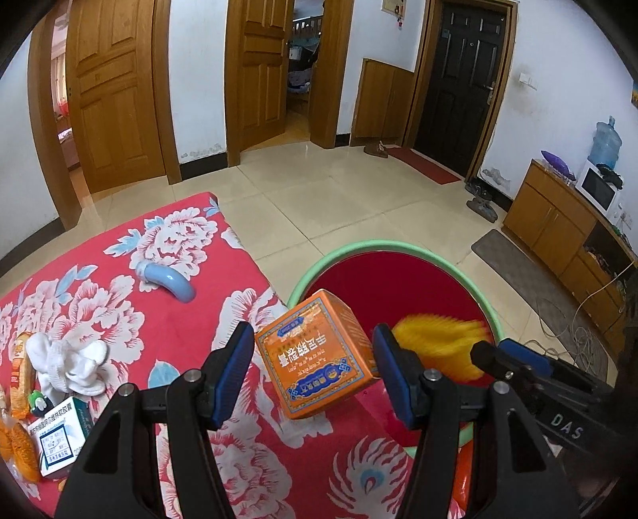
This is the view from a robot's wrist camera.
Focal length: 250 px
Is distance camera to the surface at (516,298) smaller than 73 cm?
no
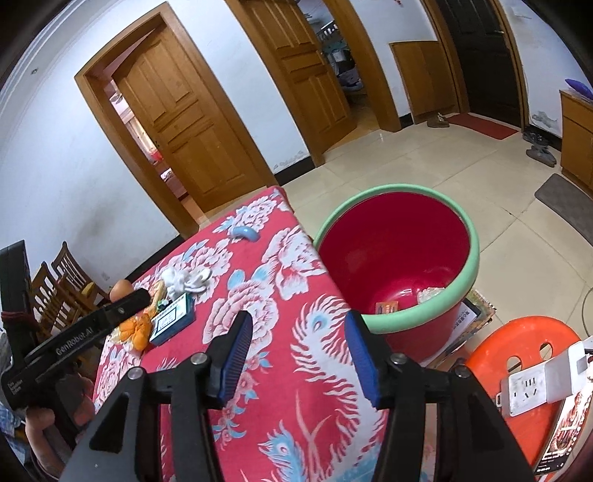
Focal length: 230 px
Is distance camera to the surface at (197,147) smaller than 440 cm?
yes
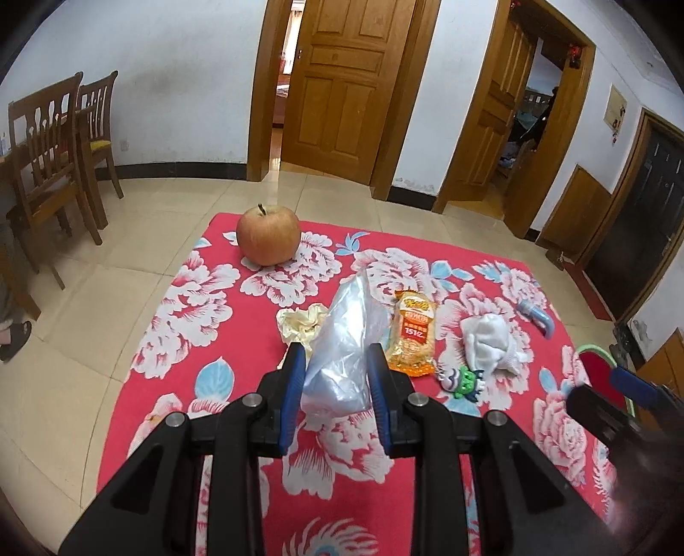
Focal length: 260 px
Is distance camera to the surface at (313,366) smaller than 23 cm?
yes
